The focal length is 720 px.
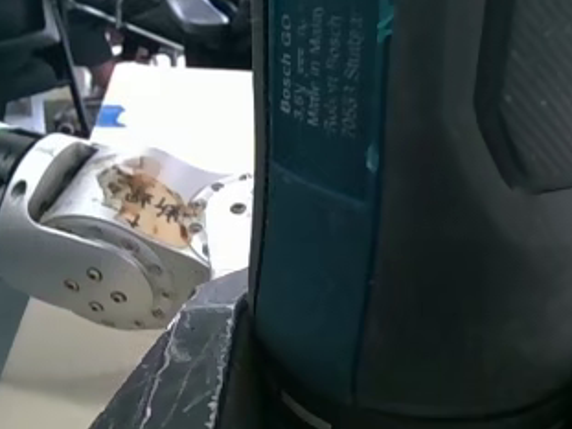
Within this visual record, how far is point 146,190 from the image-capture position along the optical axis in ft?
0.87

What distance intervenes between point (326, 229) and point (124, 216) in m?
0.20

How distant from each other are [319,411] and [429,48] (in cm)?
3.8

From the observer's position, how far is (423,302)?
0.204ft

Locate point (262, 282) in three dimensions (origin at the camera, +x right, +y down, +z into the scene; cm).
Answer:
(-0.2, 0.7, 7.3)

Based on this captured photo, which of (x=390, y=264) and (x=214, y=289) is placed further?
(x=214, y=289)

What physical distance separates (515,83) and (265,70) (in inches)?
0.86

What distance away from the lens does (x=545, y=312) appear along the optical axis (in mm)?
64

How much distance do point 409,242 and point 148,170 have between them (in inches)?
8.65

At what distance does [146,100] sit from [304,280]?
1.715 ft

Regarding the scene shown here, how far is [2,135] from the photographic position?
0.27 metres

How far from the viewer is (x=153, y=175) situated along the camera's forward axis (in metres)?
0.27

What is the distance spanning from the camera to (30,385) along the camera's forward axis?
0.29 m

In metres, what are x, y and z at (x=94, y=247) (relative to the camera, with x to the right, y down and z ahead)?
(-0.063, 0.011, 0.251)

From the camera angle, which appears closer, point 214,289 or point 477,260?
point 477,260

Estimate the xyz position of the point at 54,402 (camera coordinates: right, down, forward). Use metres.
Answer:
(-0.086, 0.071, 0.284)

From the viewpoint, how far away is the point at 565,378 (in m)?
0.07

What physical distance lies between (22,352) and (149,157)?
0.10m

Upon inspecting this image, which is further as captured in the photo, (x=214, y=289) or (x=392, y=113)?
(x=214, y=289)

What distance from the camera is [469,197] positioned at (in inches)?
2.28

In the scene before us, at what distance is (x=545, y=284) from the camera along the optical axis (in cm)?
6.2
